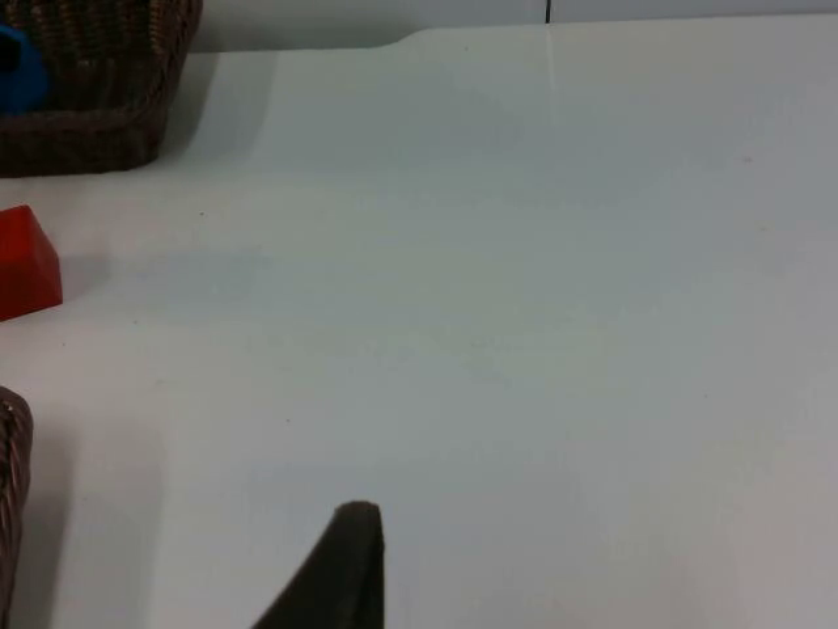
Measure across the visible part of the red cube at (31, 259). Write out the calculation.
Real size: about 6.8 cm
Edges: (31, 209), (31, 312)
Apparent size = 312 - 209 = 103 px
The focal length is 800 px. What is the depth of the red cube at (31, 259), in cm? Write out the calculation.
Distance = focal length * real size / apparent size = 800 * 6.8 / 103 = 52.8 cm
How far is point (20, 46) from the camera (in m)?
0.622
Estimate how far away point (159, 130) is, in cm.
60.3
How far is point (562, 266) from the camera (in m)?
0.535
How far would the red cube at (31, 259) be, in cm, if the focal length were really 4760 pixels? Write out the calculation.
Distance = focal length * real size / apparent size = 4760 * 6.8 / 103 = 314.3 cm
